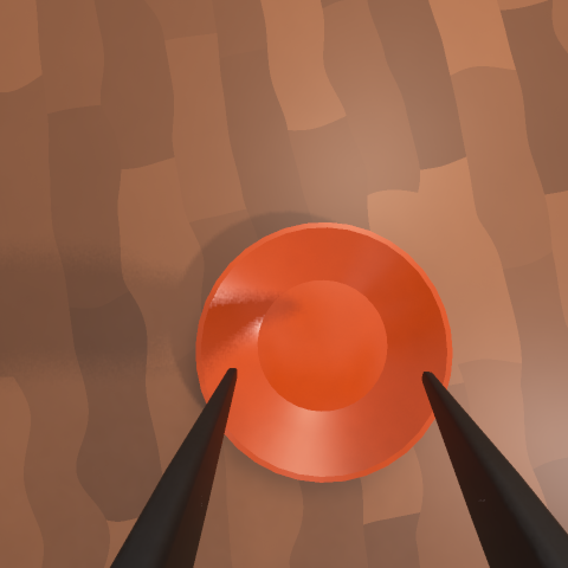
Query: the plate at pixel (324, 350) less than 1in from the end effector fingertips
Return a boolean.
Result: false
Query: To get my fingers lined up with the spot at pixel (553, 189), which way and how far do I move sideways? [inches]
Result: right 5.9
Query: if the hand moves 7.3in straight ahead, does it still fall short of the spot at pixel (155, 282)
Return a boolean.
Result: false
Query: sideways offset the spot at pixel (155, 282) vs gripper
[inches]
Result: left 4.1
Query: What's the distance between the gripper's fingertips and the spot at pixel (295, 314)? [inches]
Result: 2.6
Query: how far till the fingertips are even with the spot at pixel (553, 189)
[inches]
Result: 4.2
